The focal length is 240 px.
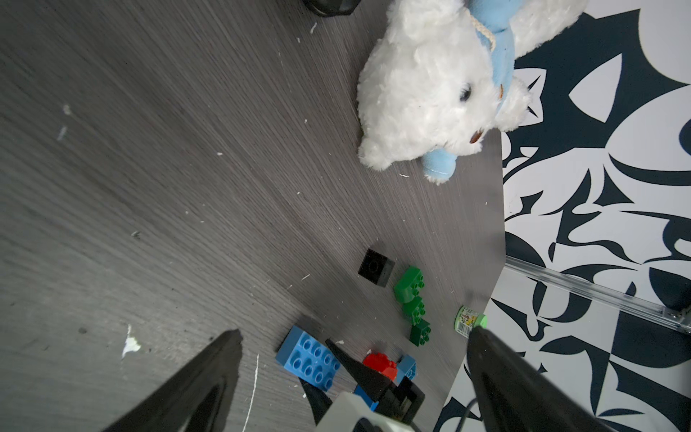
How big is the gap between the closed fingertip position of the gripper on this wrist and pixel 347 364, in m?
0.168

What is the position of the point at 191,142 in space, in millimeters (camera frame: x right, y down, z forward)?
(-101, -39, 153)

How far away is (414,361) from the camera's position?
1.366ft

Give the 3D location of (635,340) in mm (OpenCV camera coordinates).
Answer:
(780, 343, 663)

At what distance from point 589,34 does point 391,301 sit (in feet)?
1.684

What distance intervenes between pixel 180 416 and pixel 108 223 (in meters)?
0.116

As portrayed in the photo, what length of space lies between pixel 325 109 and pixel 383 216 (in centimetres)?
14.4

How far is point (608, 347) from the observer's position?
0.676 metres

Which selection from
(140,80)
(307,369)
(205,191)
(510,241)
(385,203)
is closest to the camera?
(140,80)

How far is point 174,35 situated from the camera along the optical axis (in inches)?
5.40

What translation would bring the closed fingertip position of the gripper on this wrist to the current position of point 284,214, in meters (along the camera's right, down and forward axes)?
(-0.058, -0.045, 0.114)

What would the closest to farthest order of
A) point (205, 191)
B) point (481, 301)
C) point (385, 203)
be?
point (205, 191) < point (385, 203) < point (481, 301)

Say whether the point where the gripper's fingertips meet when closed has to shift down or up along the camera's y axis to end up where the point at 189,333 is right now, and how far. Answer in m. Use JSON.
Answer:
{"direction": "down", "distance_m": 0.035}

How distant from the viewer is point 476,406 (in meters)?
0.699

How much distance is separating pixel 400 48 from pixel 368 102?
0.043 m

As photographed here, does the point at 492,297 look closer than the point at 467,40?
No

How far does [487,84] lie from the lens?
194mm

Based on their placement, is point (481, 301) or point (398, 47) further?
point (481, 301)

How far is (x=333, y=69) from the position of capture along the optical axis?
214mm

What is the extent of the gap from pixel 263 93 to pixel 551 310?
100.5cm

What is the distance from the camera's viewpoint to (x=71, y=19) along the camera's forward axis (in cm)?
11.2

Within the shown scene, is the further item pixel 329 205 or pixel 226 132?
pixel 329 205

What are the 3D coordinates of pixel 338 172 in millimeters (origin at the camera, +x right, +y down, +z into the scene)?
(-13, -33, 241)

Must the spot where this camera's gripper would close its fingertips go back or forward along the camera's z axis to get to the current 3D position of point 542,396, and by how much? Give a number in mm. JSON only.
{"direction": "back", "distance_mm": 37}

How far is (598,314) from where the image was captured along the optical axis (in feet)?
2.382

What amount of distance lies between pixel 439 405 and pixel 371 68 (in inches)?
30.77

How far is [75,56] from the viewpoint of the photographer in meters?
0.115
